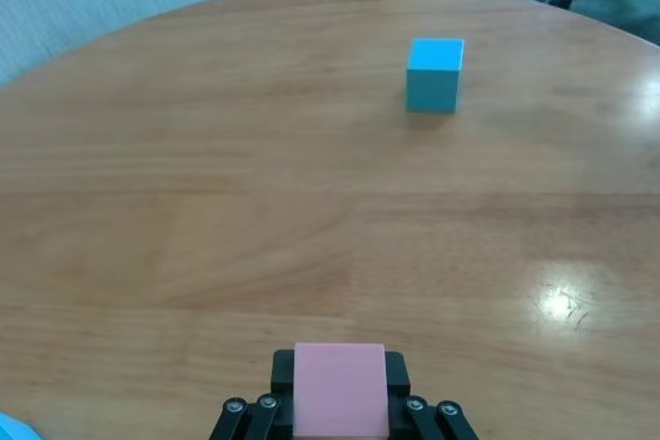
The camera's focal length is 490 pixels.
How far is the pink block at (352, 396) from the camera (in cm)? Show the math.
Actual span ≈ 2.8 cm
Edge pixels: (294, 396), (386, 396)
Span in the image = 386 - 294 = 92 px
Distance from the camera = focal length · actual span / span in the image = 490 · 2.8 / 92 = 14.9 cm
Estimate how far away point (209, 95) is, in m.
0.343
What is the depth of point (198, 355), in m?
0.230
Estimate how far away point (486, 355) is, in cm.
20.9
